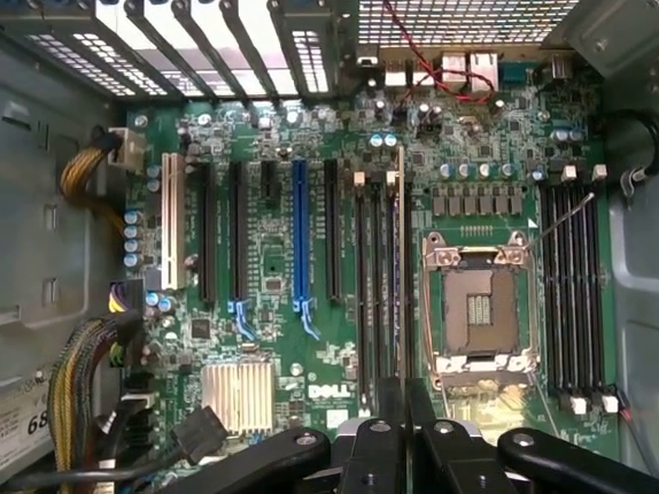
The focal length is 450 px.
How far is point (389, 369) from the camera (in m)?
0.294
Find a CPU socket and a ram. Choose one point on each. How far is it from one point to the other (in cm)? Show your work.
CPU socket: at (475, 309), depth ≈ 29.9 cm
Ram: at (400, 277), depth ≈ 29.4 cm
Difference across the image ≈ 5.5 cm
Depth difference = 29.9 − 29.4 = 0.5 cm
Distance = √(difference across the image² + depth difference²) = √(5.5² + 0.5²) = 5.5 cm
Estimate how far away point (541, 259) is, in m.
0.303
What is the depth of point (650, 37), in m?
0.214
